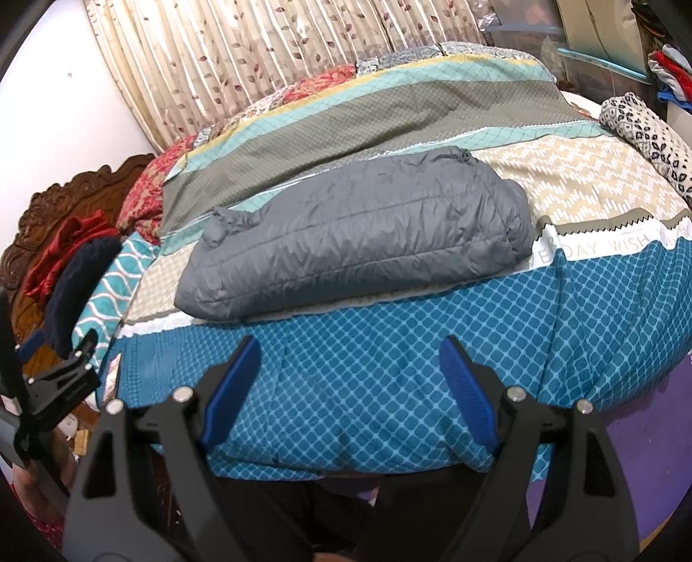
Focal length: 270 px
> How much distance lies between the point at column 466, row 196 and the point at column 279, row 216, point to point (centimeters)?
roughly 21.9 centimeters
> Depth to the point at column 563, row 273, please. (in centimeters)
roughly 18.7 centimeters
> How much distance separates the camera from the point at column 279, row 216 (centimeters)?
roughly 32.0 centimeters
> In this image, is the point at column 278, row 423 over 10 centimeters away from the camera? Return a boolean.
true
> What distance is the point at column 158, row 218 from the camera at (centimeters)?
roughly 79.5 centimeters
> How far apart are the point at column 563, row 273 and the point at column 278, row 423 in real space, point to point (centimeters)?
roughly 30.8 centimeters
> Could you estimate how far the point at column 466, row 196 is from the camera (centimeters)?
roughly 24.5 centimeters
